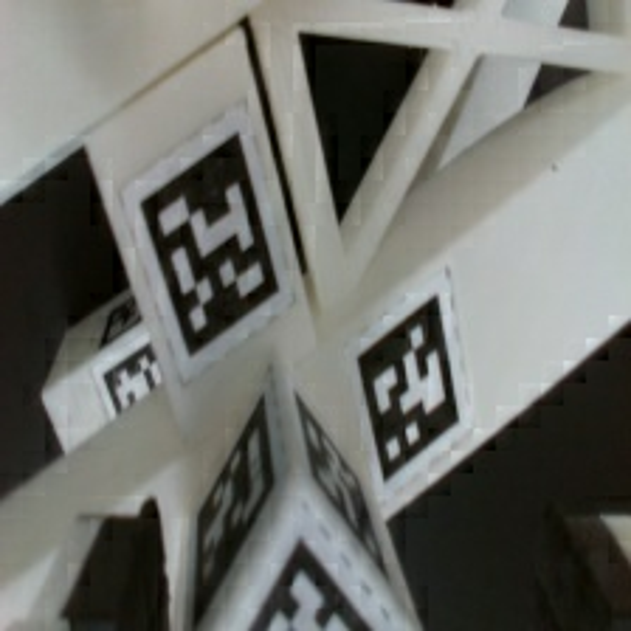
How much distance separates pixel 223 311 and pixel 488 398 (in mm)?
65

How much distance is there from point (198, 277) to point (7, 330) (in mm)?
132

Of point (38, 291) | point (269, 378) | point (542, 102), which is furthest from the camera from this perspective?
point (38, 291)

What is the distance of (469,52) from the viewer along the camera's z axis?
104 millimetres

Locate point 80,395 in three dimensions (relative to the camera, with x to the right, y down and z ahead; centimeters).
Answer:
(-8.9, 1.8, 16.7)

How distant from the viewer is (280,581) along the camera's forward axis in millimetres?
71

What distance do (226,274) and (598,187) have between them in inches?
3.51

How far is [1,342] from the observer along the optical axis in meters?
0.179

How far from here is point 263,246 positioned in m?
0.094

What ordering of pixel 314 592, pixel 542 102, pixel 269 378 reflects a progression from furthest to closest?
pixel 542 102 > pixel 269 378 > pixel 314 592

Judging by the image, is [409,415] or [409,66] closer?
[409,415]

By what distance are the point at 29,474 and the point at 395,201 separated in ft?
0.579

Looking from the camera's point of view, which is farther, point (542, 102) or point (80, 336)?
point (80, 336)

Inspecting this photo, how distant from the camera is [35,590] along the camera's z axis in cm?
10.0

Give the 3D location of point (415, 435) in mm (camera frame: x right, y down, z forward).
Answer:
(23, 17, 108)

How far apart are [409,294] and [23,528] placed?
0.098m

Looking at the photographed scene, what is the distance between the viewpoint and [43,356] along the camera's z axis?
18.4 centimetres

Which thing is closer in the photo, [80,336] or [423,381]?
[423,381]

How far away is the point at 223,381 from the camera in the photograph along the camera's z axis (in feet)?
0.319

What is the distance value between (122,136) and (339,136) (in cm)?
11.2

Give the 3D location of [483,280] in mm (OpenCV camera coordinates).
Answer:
(39, -4, 105)

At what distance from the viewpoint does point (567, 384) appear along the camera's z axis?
23.1 centimetres

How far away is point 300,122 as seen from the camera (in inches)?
3.88
